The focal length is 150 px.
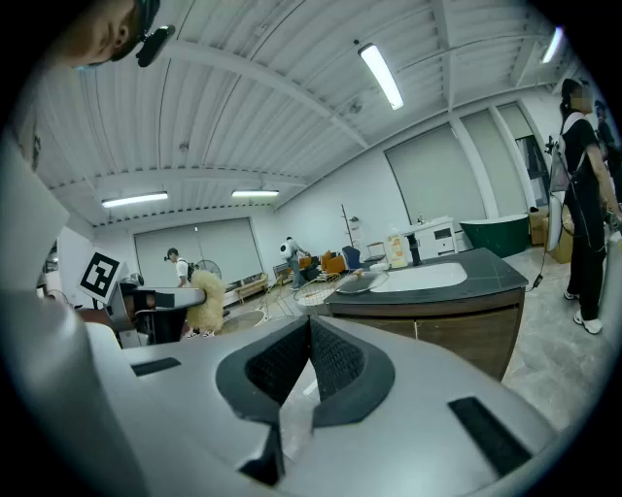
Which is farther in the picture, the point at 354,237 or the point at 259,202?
the point at 259,202

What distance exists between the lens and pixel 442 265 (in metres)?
0.596

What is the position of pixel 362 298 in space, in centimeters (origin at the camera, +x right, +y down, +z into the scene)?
(23.2, 24.0, 62.2)

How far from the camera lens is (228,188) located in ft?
10.496

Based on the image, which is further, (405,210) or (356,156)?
(356,156)

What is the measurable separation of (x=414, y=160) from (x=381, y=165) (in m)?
0.723

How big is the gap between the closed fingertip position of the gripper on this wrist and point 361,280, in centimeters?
75.3

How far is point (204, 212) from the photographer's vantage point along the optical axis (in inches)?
145.88

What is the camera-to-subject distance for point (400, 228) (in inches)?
112.54

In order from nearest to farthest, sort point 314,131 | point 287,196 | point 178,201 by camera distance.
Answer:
point 314,131 → point 178,201 → point 287,196

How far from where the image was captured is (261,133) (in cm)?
188.7

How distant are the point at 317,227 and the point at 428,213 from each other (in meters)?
2.858

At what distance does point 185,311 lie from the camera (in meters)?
0.182

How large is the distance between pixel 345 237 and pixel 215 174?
10.670 ft

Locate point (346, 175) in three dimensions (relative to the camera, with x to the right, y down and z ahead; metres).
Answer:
(0.900, -1.775, 3.438)

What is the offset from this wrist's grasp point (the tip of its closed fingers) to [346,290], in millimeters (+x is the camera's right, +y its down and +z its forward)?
(193, 183, 627)

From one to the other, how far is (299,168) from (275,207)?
7.259ft

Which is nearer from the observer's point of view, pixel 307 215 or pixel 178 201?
pixel 178 201

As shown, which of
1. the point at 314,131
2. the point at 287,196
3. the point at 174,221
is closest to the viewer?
the point at 314,131

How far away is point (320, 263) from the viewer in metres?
4.356

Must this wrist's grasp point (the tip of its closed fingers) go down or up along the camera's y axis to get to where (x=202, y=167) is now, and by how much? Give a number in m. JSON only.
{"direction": "up", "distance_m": 1.439}

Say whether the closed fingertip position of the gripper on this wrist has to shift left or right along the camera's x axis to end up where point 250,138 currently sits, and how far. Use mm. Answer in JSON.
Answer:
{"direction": "left", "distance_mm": 942}

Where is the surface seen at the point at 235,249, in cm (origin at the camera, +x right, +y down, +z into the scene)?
(-238.4, 14.3, 436.7)

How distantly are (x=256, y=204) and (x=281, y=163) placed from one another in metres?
2.299

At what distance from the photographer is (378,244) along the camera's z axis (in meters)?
2.905

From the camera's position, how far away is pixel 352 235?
3.394 metres

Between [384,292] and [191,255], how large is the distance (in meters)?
4.626
